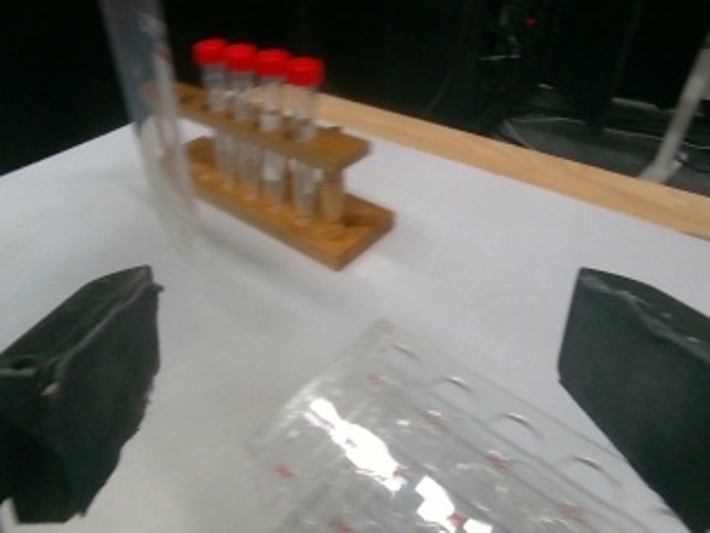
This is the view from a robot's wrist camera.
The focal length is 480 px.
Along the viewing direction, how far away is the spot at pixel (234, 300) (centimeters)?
Looks like 31.8 centimeters.
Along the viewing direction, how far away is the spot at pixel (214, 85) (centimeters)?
Looks like 33.8 centimeters.
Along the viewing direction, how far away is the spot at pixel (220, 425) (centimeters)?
Looks like 24.6 centimeters.
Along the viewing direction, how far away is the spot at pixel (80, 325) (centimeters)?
Looks like 6.5 centimeters.
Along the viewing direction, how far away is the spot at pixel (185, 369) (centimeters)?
Looks like 27.4 centimeters.
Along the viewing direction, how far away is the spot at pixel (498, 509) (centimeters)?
Looks like 14.8 centimeters.
